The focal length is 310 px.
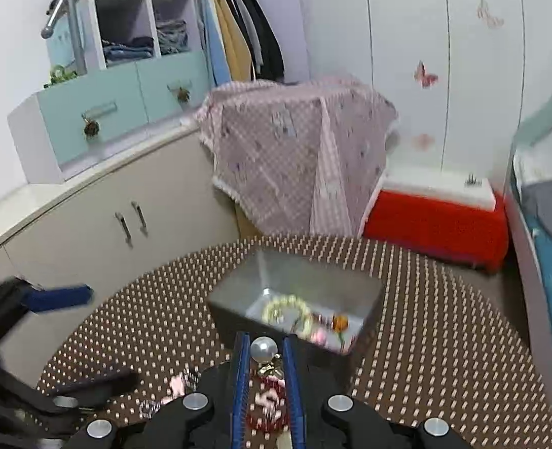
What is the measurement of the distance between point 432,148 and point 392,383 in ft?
5.017

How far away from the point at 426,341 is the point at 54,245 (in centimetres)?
82.6

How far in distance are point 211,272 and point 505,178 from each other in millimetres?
1621

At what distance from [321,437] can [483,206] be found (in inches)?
57.48

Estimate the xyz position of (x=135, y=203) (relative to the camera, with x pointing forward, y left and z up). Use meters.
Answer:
(0.899, 0.432, 0.075)

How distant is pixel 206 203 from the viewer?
1198mm

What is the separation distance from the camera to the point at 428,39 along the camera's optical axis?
1200 mm

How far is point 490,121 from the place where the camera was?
1243 millimetres

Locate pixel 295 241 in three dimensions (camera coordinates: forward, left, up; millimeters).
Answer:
(463, -28, -24)

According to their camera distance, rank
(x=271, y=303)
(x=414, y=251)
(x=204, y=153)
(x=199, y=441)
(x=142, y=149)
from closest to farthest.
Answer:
(x=199, y=441)
(x=271, y=303)
(x=142, y=149)
(x=204, y=153)
(x=414, y=251)

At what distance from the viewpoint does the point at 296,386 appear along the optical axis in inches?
3.36

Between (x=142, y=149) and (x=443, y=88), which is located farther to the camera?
(x=443, y=88)

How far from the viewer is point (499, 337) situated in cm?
26.2

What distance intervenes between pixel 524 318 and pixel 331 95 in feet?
4.044

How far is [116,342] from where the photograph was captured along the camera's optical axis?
1.044 feet

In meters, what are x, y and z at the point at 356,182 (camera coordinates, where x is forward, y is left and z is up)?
(1.234, -0.322, 0.172)

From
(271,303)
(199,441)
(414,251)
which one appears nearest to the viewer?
(199,441)

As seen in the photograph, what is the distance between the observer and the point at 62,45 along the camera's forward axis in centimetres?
81.1

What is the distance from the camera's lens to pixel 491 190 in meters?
1.261

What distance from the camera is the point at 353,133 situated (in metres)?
1.154

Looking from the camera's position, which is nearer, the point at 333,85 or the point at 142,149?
the point at 142,149

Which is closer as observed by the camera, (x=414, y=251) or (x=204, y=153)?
(x=204, y=153)

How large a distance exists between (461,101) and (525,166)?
447mm
